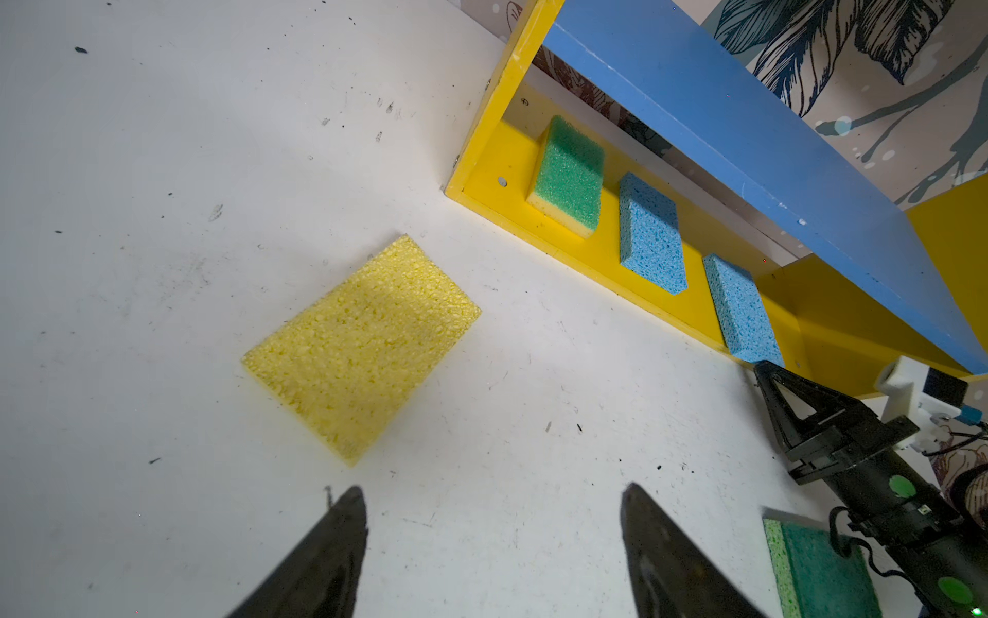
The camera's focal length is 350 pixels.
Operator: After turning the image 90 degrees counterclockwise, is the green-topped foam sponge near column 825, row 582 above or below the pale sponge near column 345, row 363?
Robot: Above.
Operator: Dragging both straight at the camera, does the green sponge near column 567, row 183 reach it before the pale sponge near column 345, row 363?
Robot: No.
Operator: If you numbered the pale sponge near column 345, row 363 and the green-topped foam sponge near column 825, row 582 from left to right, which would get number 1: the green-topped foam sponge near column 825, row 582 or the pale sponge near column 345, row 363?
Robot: The pale sponge.
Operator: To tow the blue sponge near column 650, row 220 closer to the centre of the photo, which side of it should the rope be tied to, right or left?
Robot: Left.
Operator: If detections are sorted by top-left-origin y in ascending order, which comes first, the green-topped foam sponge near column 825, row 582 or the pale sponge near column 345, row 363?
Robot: The pale sponge.
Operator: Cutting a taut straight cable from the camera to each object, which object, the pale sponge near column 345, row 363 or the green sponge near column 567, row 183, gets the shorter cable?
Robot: The pale sponge.
